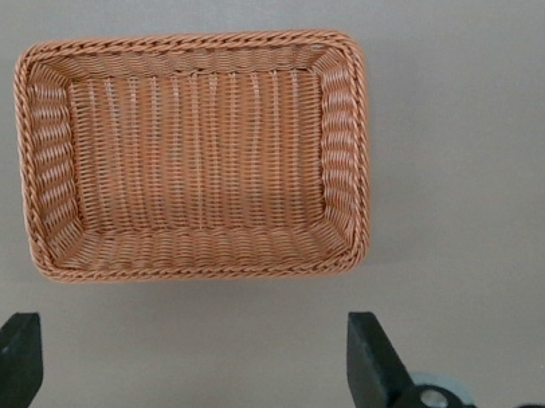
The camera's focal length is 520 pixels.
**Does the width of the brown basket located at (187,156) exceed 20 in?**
no

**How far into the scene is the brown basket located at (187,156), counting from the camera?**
About 56.9 cm.

